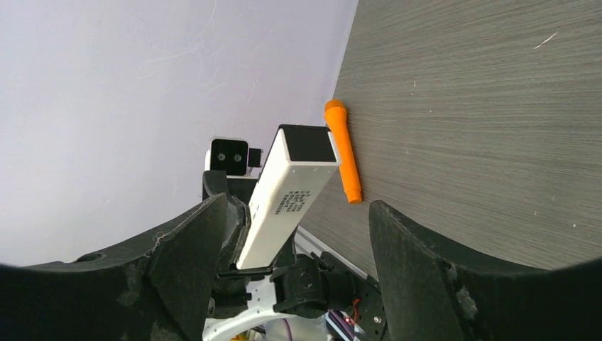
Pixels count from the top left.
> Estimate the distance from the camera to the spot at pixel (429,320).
About 8 cm.
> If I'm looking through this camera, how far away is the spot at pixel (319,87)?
About 79 cm.
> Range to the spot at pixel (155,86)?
About 62 cm.
